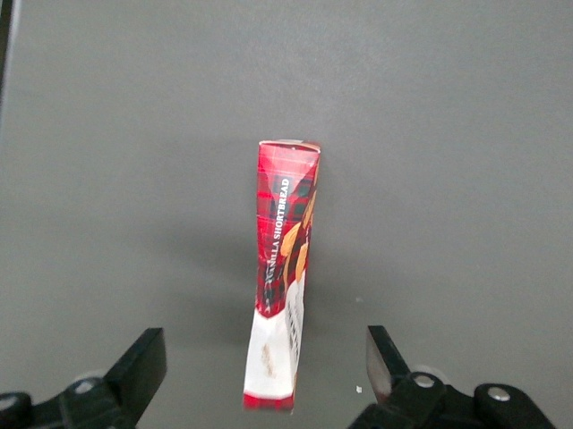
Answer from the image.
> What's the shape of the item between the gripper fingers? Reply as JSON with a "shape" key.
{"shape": "long rectangular box"}
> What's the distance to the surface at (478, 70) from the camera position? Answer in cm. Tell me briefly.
About 31.2 cm.
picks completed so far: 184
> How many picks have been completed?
184 picks have been completed so far.
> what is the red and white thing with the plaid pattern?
a shortbread box
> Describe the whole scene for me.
A long, narrow red tartan and white package is on a plain grey surface, near the middle of the view. Two black gripper fingers reach in from the bottom left and bottom right corners. Nothing else of note is on the surface apart from a few tiny pale specks.
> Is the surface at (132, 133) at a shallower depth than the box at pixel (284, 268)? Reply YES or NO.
NO.
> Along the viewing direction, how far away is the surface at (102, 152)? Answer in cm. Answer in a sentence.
The camera is 34.1 cm from the surface at (102, 152).
